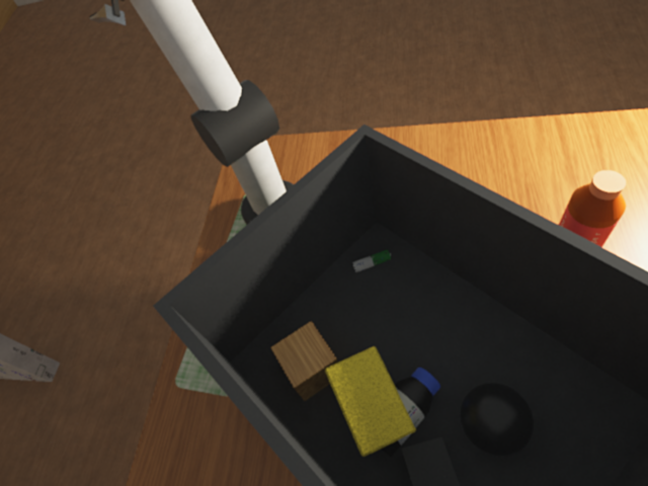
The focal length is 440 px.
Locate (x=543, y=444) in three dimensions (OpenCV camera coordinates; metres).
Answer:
(0.219, 0.202, 0.444)

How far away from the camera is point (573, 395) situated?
0.46 meters

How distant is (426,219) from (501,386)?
0.20 metres

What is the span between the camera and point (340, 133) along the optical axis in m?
0.75

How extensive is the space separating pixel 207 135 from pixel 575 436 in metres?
0.50

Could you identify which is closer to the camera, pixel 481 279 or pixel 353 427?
pixel 353 427

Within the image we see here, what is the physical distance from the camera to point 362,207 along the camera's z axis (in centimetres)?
58.1

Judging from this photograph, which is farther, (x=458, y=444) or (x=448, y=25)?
(x=448, y=25)

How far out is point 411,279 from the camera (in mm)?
571

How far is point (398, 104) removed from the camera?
6.761ft

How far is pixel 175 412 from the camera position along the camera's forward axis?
53.3 centimetres

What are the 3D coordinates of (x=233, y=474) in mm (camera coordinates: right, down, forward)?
(-100, 255, 483)

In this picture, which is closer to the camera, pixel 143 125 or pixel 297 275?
pixel 297 275

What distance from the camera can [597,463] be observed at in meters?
0.43

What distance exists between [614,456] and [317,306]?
0.34 meters

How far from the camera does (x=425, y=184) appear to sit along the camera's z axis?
47.5 cm

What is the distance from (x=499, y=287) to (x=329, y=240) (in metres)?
0.21

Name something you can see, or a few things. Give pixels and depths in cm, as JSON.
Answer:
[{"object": "sponge", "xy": [370, 401], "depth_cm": 42.3}, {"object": "battery", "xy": [372, 260], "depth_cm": 58.1}, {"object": "cube", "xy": [305, 359], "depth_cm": 47.9}, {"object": "bottle", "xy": [595, 208], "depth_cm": 47.9}]
